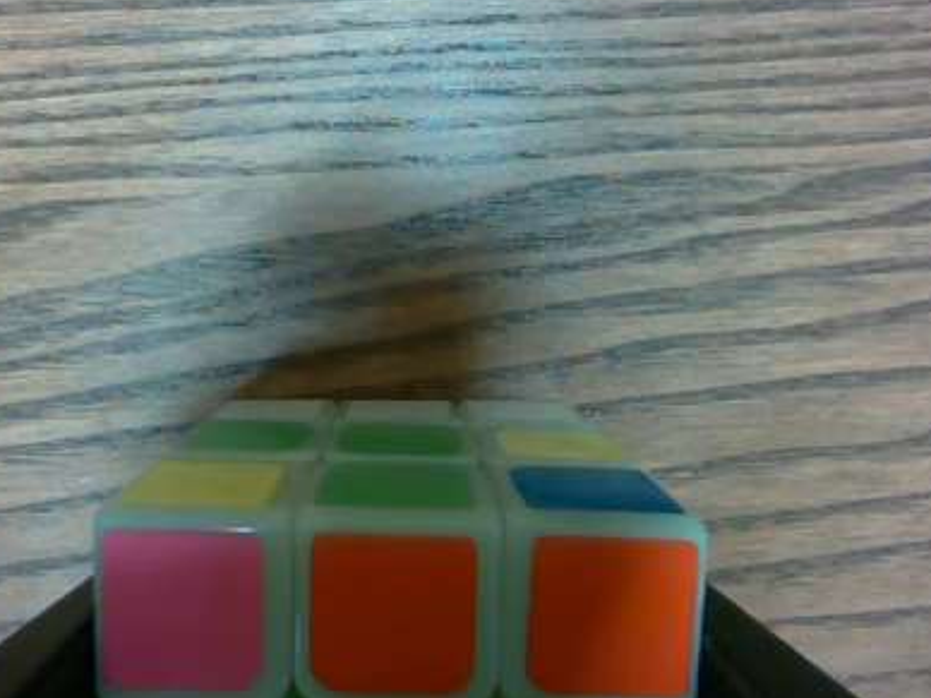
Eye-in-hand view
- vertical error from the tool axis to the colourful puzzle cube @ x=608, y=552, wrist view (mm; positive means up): +23
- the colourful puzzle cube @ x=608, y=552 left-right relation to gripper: right
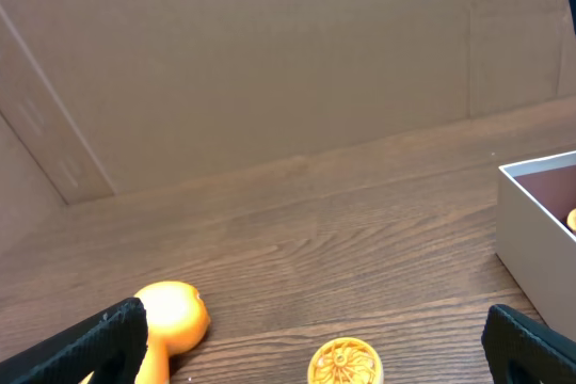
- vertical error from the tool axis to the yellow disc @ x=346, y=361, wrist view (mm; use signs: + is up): -135
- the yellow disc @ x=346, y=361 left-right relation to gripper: right
